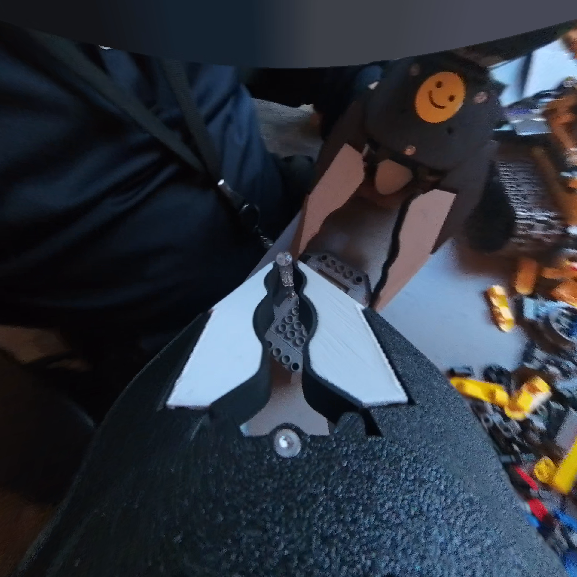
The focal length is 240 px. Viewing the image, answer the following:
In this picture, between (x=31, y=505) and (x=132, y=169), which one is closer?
(x=132, y=169)

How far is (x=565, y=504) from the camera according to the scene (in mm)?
164

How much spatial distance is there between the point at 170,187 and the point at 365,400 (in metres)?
0.23

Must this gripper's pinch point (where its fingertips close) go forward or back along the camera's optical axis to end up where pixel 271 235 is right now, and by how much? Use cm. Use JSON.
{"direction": "forward", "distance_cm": 16.2}

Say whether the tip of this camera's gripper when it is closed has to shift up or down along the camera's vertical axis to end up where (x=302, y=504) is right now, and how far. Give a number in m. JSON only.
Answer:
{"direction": "down", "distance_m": 0.053}

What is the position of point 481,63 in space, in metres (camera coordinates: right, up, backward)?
(0.102, 0.119, -0.127)

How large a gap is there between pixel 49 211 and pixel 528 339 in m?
0.39

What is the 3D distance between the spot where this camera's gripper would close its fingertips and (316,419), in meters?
0.13

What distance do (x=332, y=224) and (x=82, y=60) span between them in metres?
0.22

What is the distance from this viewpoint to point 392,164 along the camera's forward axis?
17.4 centimetres

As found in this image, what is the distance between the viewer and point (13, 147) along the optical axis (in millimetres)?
154

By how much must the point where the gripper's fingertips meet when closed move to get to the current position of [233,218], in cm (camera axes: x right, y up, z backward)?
(-5.9, 6.2, -11.1)

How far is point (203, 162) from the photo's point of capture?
22.4 centimetres

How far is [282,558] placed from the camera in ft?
0.12

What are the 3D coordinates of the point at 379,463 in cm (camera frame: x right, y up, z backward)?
(1.8, -3.5, -4.9)

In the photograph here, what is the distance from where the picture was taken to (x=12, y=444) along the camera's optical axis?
224 mm

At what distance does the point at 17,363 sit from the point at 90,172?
0.22 meters

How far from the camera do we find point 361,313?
0.311 ft

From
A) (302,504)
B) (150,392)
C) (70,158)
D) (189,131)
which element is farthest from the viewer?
(189,131)

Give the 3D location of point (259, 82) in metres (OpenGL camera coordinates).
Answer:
(-0.038, 0.275, -0.324)

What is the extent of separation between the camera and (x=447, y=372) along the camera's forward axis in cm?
19.8

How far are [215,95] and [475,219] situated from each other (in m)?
0.28

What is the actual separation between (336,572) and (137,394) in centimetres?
5.8

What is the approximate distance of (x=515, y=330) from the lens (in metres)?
0.21

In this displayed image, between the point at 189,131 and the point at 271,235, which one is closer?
the point at 189,131

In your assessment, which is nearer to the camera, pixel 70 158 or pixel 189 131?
pixel 70 158

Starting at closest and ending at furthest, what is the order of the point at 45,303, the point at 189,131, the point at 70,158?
the point at 70,158 → the point at 189,131 → the point at 45,303
